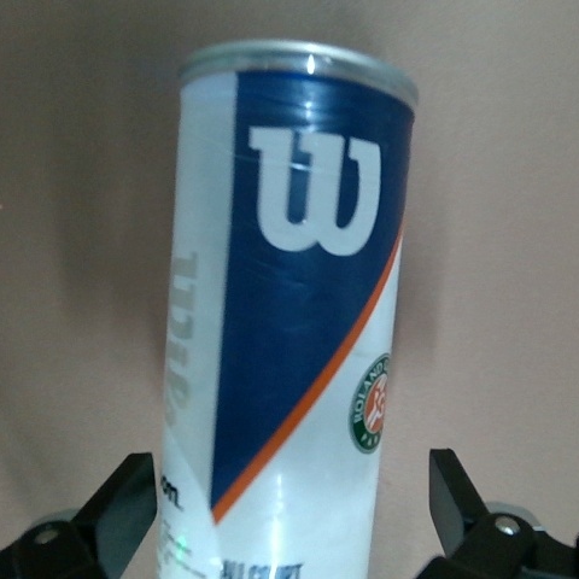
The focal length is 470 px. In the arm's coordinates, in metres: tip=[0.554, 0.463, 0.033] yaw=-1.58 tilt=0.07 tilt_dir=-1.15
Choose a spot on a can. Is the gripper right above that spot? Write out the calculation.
Can: at (294, 132)
Spot straight below the gripper: (293, 461)
Error right in the image ≈ 0.002 m
Error up in the image ≈ 0.101 m
Image right, in the arm's axes = (cos(yaw), sin(yaw)) = (cos(-1.58), sin(-1.58)) = (-0.009, -1.000)
Image up, in the arm's axes = (-sin(yaw), cos(yaw)) = (1.000, -0.009)
Move = error right × image right + error up × image up = 0.002 × (-0.009, -1.000) + 0.101 × (1.000, -0.009) = (0.101, -0.003) m
New position = tip + move = (0.554, 0.463) + (0.101, -0.003) = (0.655, 0.460) m
Length of the move = √(0.101² + (-0.003)²) = 0.101 m
Lined up (within 0.02 m)? 0.101 ≥ 0.02, so no
